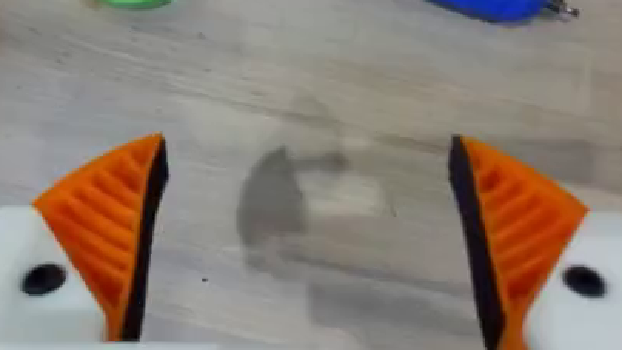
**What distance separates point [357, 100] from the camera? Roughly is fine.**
~38 centimetres

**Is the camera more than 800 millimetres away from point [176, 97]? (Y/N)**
N

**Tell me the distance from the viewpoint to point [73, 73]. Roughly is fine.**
~38 centimetres

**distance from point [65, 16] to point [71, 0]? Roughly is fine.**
~1 centimetre

